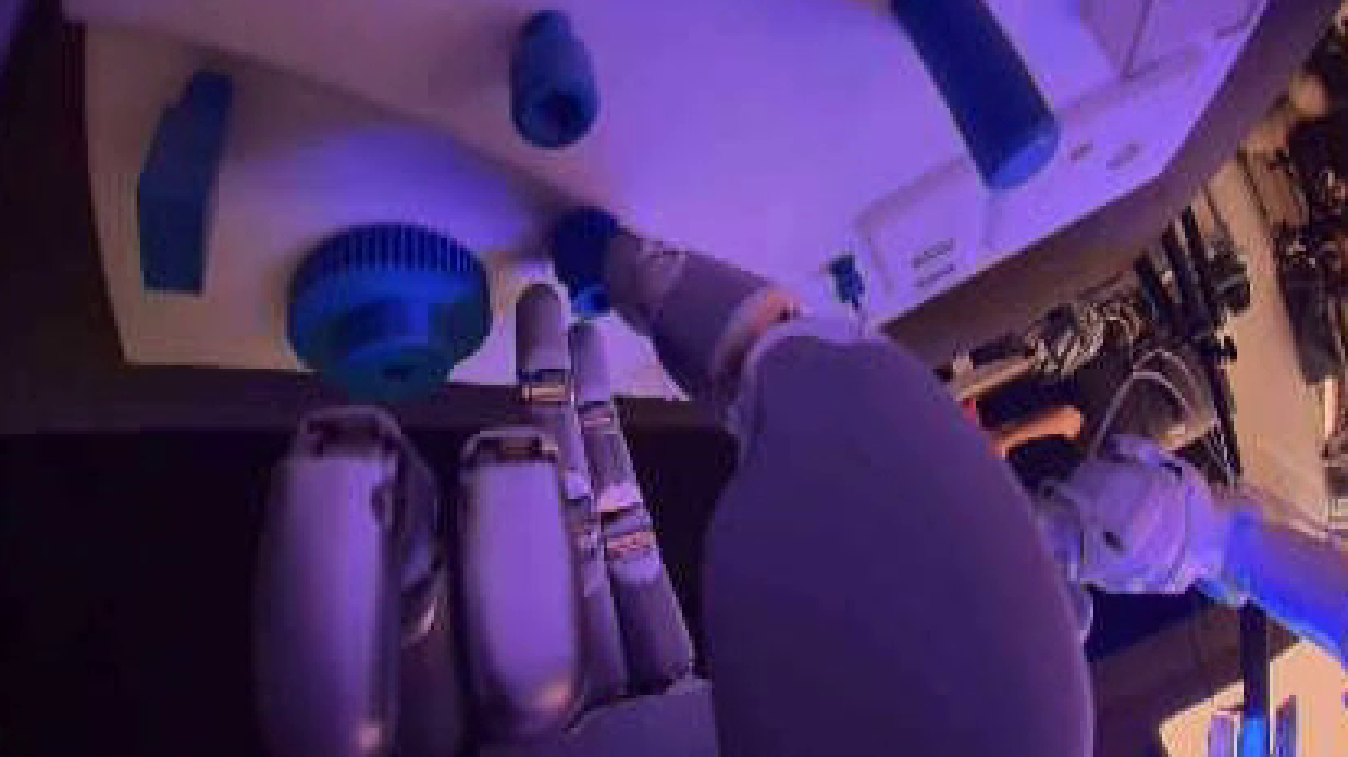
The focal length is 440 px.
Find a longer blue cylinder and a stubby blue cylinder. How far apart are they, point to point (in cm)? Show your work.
Longer blue cylinder: at (974, 63), depth ≈ 5.7 cm
Stubby blue cylinder: at (556, 79), depth ≈ 5.2 cm
Offset across the image ≈ 6.8 cm
Depth offset = 5.7 - 5.2 = 0.5 cm
Total distance = √(offset across the image² + depth offset²) = √(6.8² + 0.5²) = 6.8 cm
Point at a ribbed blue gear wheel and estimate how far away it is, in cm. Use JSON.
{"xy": [386, 305], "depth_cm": 9.3}
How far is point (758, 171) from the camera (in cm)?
11.7
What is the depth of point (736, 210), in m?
0.134
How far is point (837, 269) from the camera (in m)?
0.198
